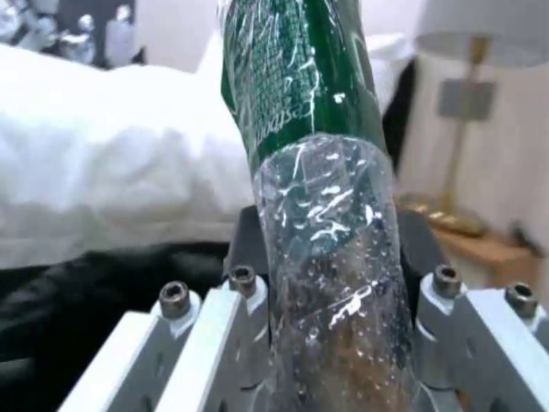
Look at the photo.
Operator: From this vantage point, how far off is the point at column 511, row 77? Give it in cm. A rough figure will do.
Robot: around 98 centimeters
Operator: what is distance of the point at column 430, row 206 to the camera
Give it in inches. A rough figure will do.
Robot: around 36 inches
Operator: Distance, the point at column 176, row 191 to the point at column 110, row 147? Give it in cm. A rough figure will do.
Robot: around 14 centimeters
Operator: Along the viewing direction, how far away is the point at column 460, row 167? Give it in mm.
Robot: around 1099 millimeters
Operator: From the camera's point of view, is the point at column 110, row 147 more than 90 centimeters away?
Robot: no
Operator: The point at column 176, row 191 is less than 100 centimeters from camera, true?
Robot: yes
